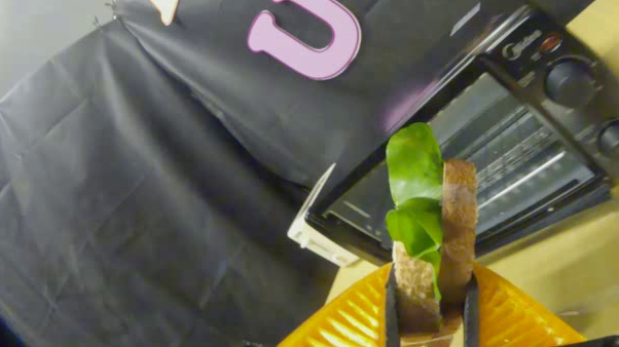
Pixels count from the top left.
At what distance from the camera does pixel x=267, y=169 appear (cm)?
114.4 centimeters.

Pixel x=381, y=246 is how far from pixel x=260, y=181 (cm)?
79.4 centimeters.

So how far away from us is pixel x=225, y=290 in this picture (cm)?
96.1 centimeters.

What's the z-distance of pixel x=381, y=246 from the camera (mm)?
372 millimeters.

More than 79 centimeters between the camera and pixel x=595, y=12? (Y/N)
N.

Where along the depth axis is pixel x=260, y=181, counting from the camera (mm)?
1125 millimeters.

